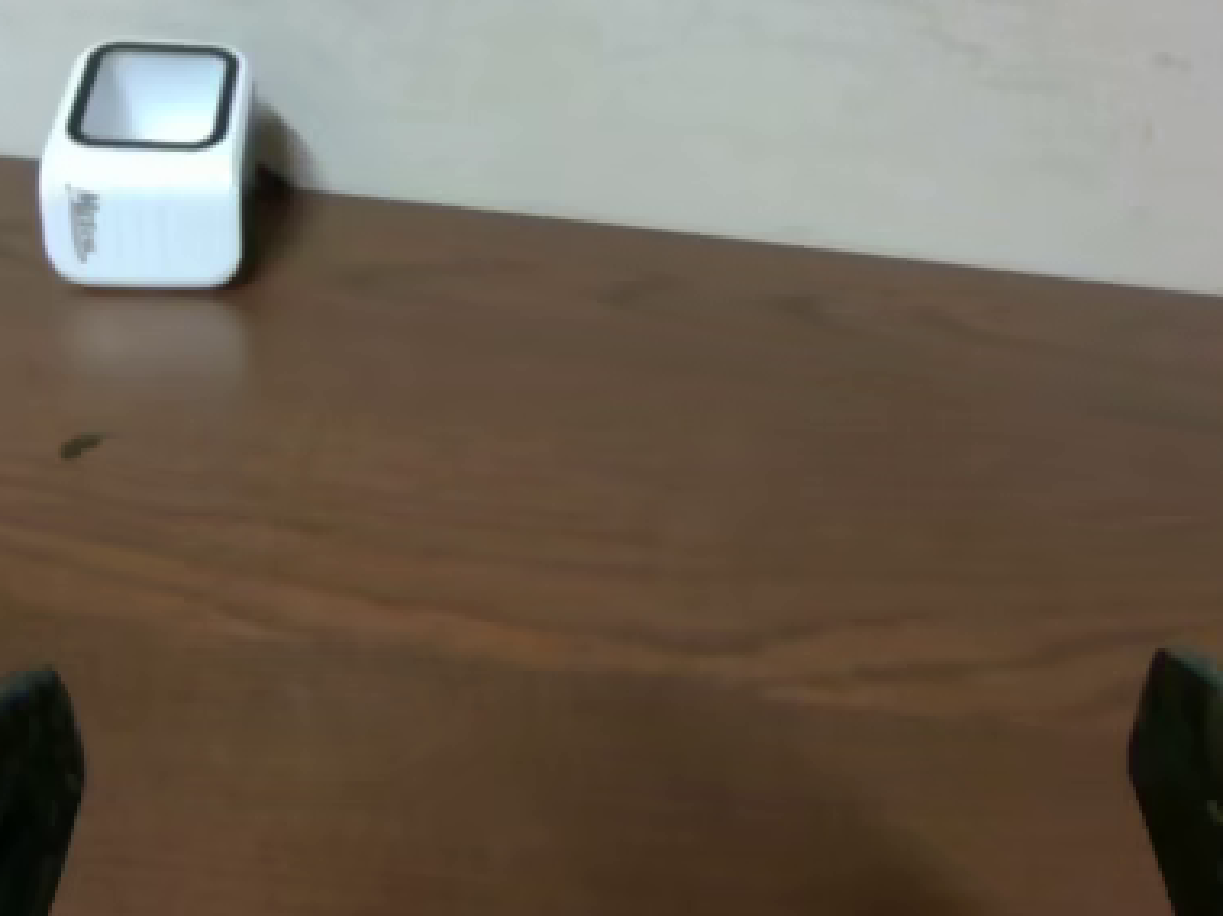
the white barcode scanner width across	87 millimeters
